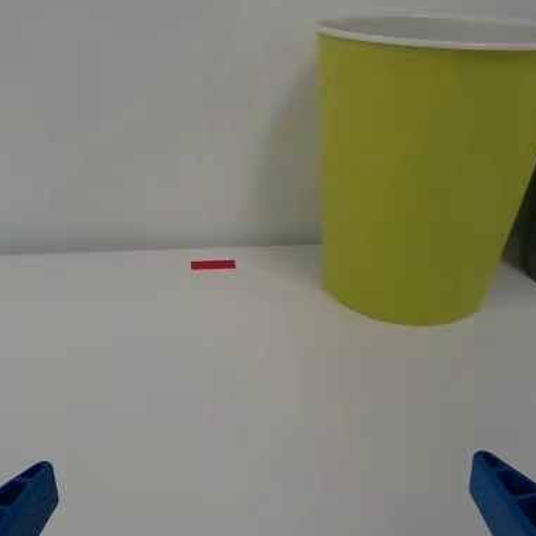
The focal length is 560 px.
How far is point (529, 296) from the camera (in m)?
0.539
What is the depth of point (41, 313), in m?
0.505
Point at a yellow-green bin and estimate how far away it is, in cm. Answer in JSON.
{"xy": [426, 153], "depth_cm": 39.6}
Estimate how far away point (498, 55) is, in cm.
34.8
